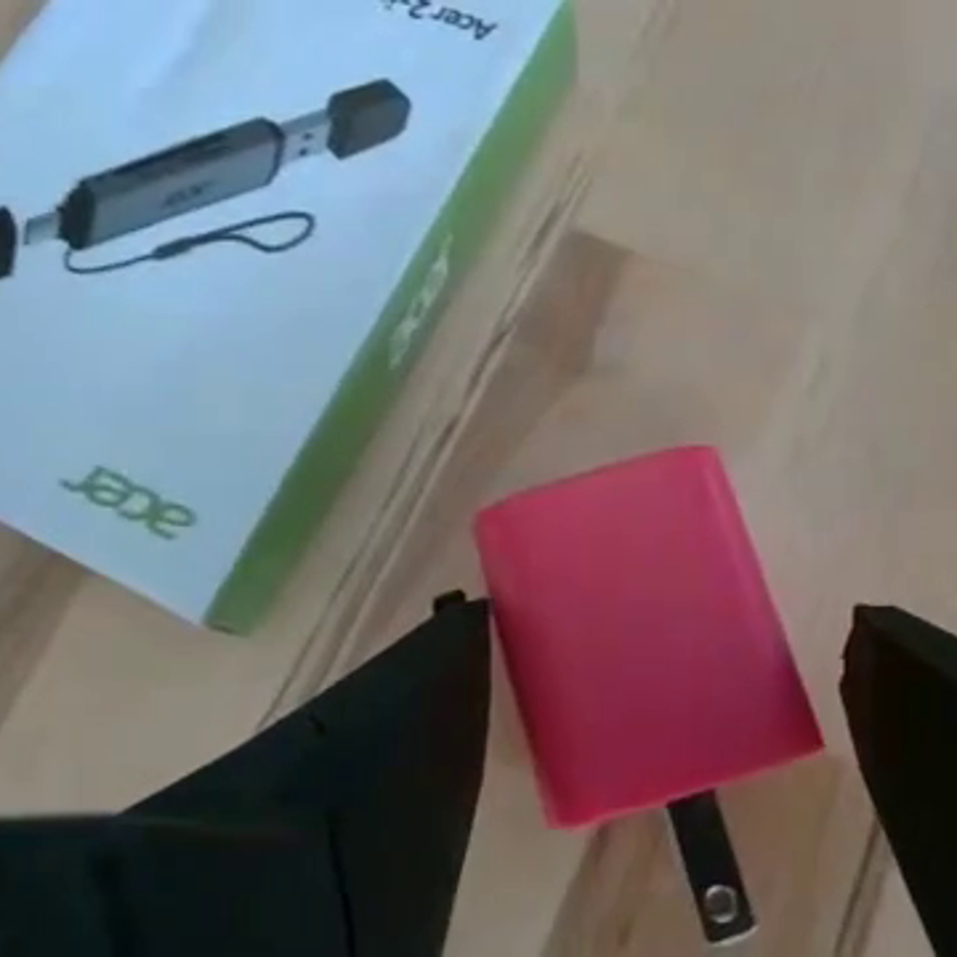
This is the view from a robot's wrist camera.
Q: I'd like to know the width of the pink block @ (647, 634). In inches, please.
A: about 1.2 inches
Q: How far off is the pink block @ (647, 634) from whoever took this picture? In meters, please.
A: about 0.099 meters
